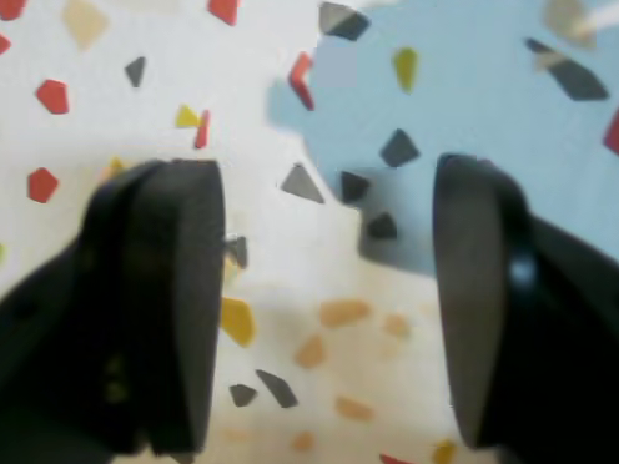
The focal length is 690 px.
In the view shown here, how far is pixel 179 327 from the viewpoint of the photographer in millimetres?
87

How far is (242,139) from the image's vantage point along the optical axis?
0.490 feet

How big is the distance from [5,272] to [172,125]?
2.89 inches

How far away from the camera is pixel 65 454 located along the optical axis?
0.080m

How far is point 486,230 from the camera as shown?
0.087 meters

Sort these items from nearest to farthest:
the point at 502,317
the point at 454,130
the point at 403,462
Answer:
the point at 502,317, the point at 454,130, the point at 403,462

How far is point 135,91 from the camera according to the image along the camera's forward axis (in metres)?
0.154

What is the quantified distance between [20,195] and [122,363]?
0.108 metres

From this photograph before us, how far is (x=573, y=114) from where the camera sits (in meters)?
0.120

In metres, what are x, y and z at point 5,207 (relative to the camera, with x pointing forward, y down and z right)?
(0.181, -0.006, -0.080)

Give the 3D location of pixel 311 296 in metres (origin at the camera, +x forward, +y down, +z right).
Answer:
(0.159, 0.015, 0.001)

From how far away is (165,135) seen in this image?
15.6cm

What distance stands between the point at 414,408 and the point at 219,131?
79 millimetres

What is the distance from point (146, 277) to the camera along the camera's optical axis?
0.083 metres

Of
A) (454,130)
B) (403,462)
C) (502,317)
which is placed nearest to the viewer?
(502,317)

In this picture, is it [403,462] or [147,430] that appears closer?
[147,430]

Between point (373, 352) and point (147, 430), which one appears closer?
point (147, 430)

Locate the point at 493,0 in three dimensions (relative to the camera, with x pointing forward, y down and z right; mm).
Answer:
(119, -41, 32)

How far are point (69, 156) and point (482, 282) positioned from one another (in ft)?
0.382

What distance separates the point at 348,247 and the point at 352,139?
0.083ft

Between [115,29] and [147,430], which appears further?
[115,29]

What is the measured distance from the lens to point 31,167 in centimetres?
17.3

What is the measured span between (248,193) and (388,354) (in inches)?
1.93
